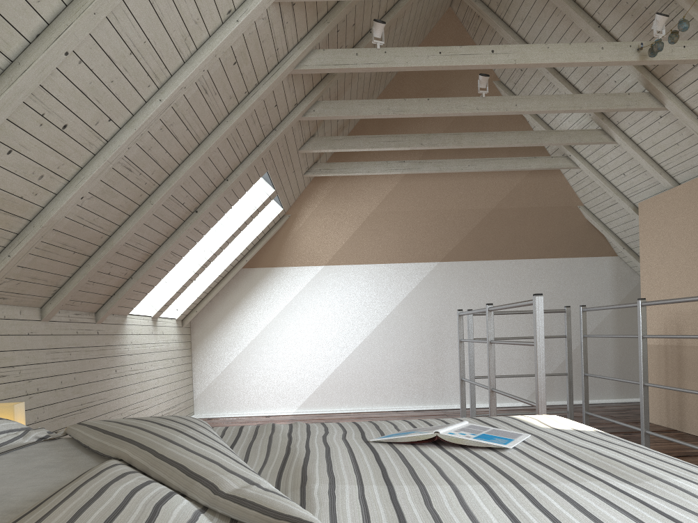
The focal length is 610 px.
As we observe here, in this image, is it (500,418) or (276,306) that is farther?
(276,306)

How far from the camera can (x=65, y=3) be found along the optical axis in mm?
1534

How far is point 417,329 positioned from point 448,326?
0.28 meters

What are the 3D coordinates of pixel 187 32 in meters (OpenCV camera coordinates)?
(-0.51, -0.71, 2.04)

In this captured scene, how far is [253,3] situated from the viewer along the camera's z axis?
218 cm

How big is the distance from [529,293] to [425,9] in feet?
8.40

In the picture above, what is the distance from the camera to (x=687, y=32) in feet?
10.1

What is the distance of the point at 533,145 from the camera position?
4111 mm

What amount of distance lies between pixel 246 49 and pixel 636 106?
2.23 metres

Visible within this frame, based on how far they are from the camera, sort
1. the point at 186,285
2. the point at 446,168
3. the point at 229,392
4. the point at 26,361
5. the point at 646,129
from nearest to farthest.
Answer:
1. the point at 26,361
2. the point at 646,129
3. the point at 186,285
4. the point at 446,168
5. the point at 229,392

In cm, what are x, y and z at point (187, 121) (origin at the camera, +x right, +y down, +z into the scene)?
(-63, -54, 248)

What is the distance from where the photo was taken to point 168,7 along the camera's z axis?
6.13 feet

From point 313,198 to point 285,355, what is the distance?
1371 mm

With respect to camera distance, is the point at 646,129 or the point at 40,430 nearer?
the point at 40,430

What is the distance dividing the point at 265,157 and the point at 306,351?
2.19m

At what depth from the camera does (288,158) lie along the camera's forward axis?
4000mm

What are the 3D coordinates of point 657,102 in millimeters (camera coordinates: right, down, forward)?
(1698, -866, 3505)

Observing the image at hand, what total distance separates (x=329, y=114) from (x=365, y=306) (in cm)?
226

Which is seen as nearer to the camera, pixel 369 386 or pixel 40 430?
pixel 40 430

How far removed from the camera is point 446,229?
17.3 feet

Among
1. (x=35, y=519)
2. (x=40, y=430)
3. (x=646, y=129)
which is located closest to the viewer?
(x=35, y=519)

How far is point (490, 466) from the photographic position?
0.98 m

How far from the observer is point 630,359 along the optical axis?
5.36m
